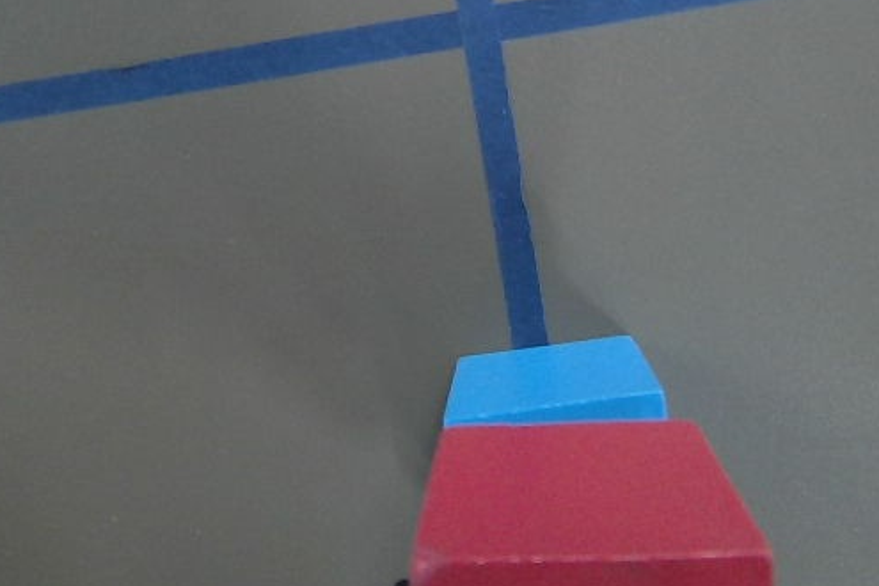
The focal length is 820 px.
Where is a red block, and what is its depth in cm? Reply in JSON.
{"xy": [585, 508], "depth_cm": 12.5}
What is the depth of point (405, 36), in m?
0.222
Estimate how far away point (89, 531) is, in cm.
23.1
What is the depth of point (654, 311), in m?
0.227
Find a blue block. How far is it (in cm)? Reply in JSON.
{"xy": [570, 396], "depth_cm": 18.2}
